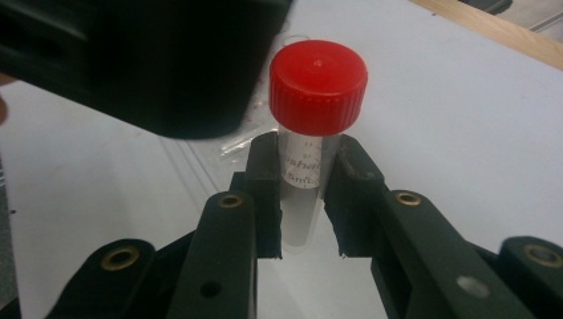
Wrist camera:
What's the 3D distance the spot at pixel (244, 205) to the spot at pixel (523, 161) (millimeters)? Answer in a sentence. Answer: The spot at pixel (244, 205) and the spot at pixel (523, 161) are 259mm apart.
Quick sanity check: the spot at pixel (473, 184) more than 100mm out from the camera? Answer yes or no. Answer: yes
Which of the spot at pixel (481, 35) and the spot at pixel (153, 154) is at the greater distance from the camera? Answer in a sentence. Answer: Between the spot at pixel (481, 35) and the spot at pixel (153, 154), the more distant from the lens is the spot at pixel (481, 35).
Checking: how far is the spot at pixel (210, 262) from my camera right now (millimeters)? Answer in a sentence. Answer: The camera is separated from the spot at pixel (210, 262) by 54mm.
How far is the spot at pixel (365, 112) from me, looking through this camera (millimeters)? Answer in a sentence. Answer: The spot at pixel (365, 112) lies at roughly 268mm from the camera.
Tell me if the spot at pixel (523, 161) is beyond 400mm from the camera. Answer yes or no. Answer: no
